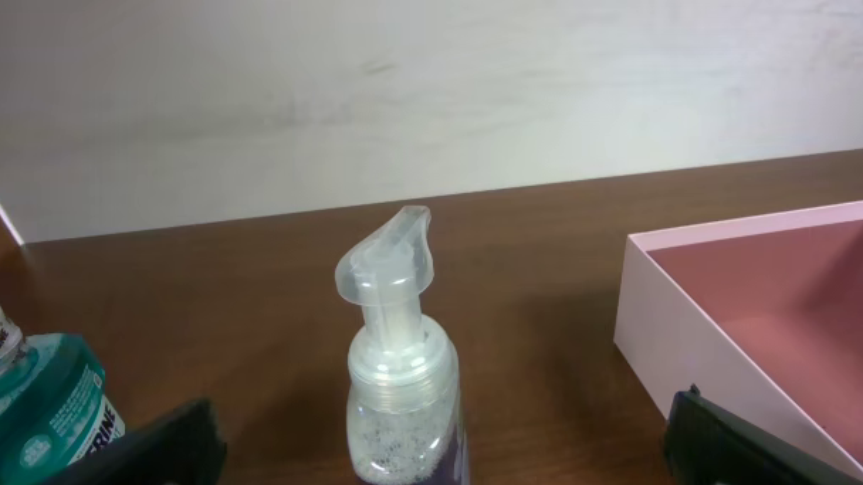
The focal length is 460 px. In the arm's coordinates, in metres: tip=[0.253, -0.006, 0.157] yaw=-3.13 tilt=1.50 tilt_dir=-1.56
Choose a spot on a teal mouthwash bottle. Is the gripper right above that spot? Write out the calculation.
Teal mouthwash bottle: at (41, 419)
Going straight down, the gripper lands: below the image
Gap right in the image ≈ -0.157 m
Gap up in the image ≈ 0.053 m
Image right, in the arm's axes = (cos(yaw), sin(yaw)) = (cos(-3.13), sin(-3.13)) = (-1.000, -0.012)
Image up, in the arm's axes = (-sin(yaw), cos(yaw)) = (0.012, -1.000)
Move = gap right × image right + gap up × image up = -0.157 × (-1.000, -0.012) + 0.053 × (0.012, -1.000) = (0.158, -0.051) m
New position = tip + move = (0.253, -0.006) + (0.158, -0.051) = (0.411, -0.057) m
Distance to move = √(0.158² + (-0.051)²) = 0.166 m
Lined up (within 0.02 m)? 0.166 ≥ 0.02, so no
